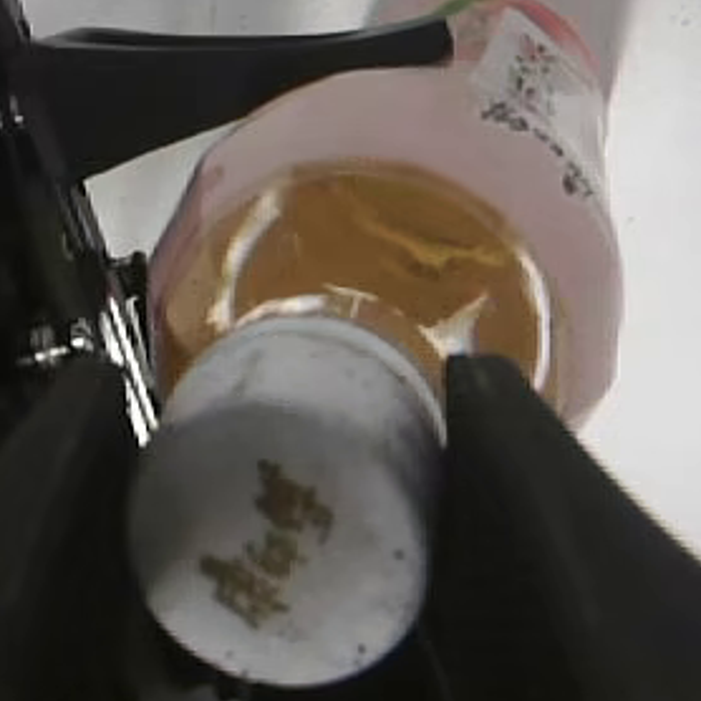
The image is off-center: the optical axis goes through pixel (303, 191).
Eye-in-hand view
Operator: Compute the position of the bottle relative to the camera in centimetres. Axis convention: x right, y down, z forward.
Robot: (1.0, 0.4, 13.7)
